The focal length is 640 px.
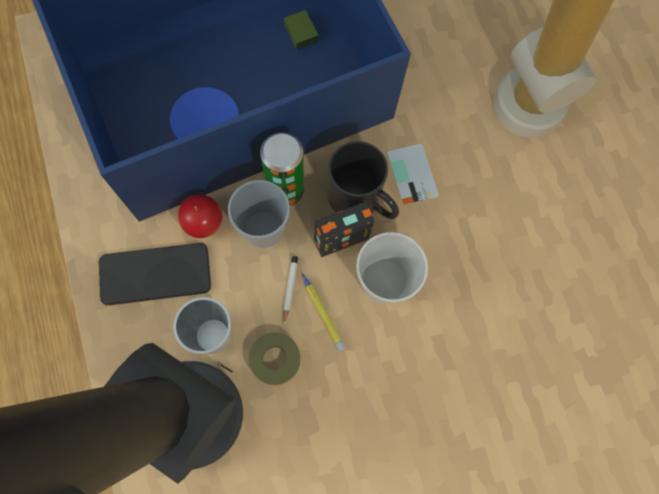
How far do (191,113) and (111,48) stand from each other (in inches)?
6.57

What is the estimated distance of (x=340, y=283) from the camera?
88.2 cm

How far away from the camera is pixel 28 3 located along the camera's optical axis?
199.1 cm

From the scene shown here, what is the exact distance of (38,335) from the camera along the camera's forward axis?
170.9cm

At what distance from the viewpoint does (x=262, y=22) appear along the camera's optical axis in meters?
0.991

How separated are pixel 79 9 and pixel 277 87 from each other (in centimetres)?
29.3

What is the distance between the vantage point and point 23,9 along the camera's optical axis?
198.5 centimetres

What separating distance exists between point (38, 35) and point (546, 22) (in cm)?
73.5

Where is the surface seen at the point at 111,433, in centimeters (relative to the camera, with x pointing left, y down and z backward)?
(15.3, 13.1, -44.9)

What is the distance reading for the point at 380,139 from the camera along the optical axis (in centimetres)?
94.4

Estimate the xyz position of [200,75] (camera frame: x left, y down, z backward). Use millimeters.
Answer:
(193, -257, -962)

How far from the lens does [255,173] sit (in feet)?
3.020

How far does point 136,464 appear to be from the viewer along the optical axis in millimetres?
506

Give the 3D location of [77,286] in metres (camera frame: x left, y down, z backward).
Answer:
(0.342, 0.054, -0.871)

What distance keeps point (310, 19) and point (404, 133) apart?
0.774 feet

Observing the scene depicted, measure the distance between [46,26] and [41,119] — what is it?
18.8 cm

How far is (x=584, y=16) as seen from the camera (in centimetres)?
69.0

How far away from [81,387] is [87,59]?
1.005m
